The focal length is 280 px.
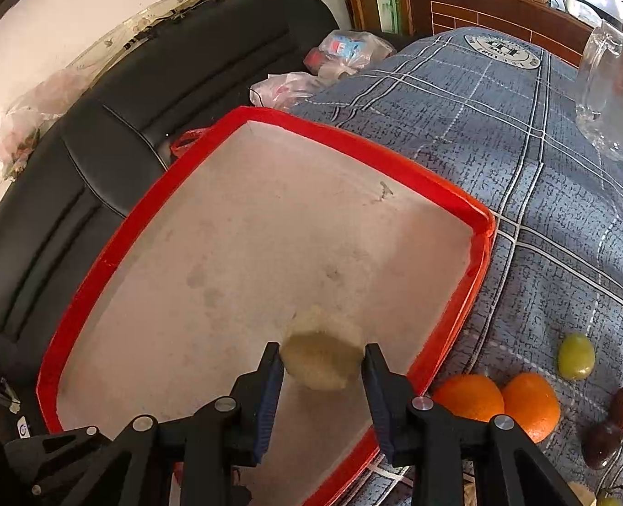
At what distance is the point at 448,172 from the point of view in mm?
165

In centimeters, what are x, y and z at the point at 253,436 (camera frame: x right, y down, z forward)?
(-1.6, 4.9, 6.3)

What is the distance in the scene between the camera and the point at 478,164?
0.158 m

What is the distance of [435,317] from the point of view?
0.435ft

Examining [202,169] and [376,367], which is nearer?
[376,367]

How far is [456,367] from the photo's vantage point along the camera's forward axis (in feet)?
0.392

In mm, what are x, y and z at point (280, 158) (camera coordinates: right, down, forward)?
(-23, -70, 199)

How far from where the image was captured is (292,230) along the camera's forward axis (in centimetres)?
17.3

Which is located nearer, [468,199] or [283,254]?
[468,199]

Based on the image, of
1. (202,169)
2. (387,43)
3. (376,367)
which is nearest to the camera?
(376,367)

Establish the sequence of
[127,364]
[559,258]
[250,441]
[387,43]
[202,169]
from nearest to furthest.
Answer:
[250,441]
[559,258]
[127,364]
[202,169]
[387,43]

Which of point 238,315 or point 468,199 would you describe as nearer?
point 468,199

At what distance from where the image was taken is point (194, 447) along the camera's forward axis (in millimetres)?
53

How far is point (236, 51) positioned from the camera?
0.710m

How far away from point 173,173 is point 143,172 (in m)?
0.635

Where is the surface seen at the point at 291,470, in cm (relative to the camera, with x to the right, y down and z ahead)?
(-1.1, 10.7, 10.9)

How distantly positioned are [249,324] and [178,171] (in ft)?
0.416

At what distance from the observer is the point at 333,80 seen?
2.197 ft

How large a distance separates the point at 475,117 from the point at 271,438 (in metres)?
0.294

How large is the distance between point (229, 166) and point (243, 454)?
0.629ft

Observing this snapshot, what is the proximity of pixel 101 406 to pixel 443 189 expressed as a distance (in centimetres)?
27.1

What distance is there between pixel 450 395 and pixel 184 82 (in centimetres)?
91.3

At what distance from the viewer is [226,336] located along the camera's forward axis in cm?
14.9
